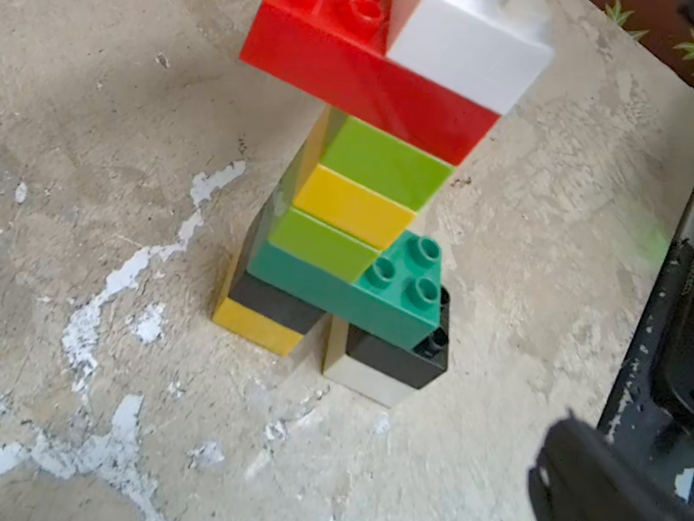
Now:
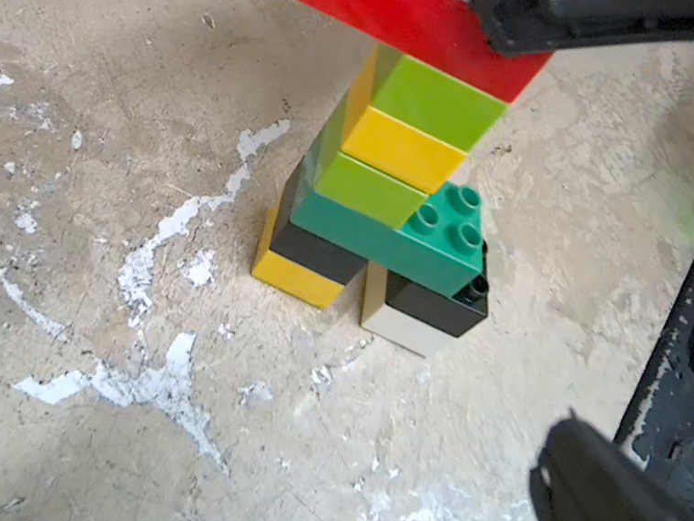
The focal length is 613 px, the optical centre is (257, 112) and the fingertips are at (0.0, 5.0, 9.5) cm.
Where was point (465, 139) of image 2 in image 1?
[416, 200]
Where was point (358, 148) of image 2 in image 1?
[310, 204]
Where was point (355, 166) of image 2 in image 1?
[308, 221]
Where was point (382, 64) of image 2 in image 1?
[331, 123]
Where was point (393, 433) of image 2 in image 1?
[350, 488]
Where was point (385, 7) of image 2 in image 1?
[329, 71]
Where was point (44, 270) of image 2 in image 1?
out of view
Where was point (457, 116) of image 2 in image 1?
[406, 176]
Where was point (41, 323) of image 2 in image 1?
out of view
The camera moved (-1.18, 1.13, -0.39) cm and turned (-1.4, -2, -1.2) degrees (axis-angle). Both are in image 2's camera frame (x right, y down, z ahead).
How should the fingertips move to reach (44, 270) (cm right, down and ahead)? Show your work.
Same point in image 1: out of view, so can't triangulate
Depth ≈ 21.2 cm
Right of the camera ≈ -7.4 cm
Down from the camera ≈ 5.1 cm
Offset = (right, down, depth) - fingertips = (-7.4, 5.1, 21.2) - (0.0, 5.0, 9.5) = (-7.4, 0.1, 11.7) cm
Between the fingers? no
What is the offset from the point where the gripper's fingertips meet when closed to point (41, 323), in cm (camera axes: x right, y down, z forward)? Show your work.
Same point in image 1: out of view, so can't triangulate
Depth ≈ 20.2 cm
Right of the camera ≈ -7.1 cm
Down from the camera ≈ 6.5 cm
Offset = (right, down, depth) - fingertips = (-7.1, 6.5, 20.2) - (0.0, 5.0, 9.5) = (-7.1, 1.5, 10.7) cm
Between the fingers? no
